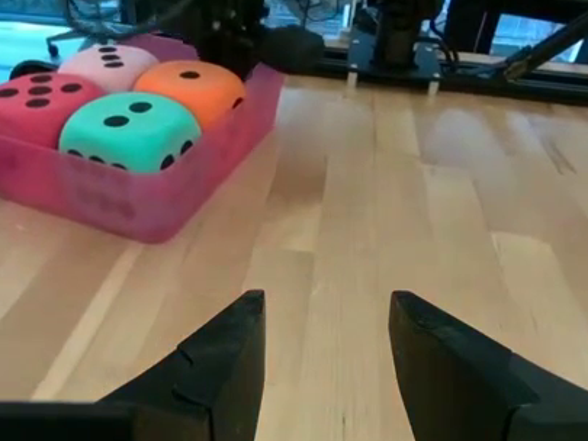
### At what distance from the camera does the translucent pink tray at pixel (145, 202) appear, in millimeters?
322

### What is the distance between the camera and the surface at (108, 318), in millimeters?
294

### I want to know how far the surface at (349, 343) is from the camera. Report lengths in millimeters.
296

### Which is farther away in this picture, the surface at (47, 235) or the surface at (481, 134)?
surface at (481, 134)

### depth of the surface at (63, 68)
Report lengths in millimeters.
392

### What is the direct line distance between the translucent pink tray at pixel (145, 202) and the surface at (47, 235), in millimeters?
92

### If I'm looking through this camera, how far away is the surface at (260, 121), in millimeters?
465

